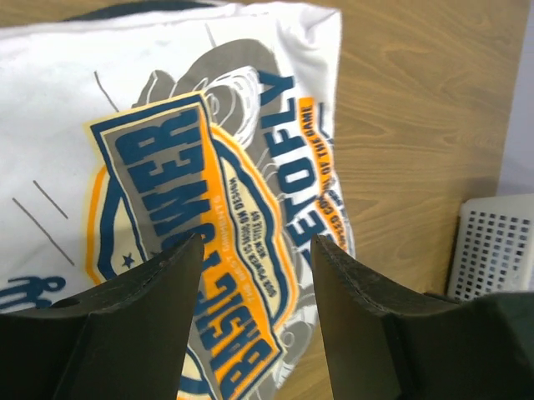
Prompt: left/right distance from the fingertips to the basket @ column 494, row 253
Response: I need to move sideways to line up with the basket, and the move is 32.2 cm right.

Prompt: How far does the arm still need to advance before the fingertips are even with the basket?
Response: For the fingertips to be even with the basket, the arm must advance 14.9 cm.

